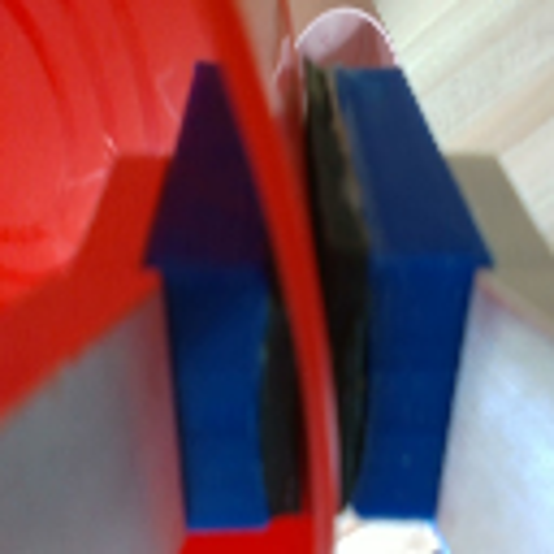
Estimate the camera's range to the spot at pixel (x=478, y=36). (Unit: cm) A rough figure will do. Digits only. 41
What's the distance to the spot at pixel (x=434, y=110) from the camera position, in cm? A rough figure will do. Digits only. 43
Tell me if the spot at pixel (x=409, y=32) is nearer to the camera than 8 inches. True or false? False
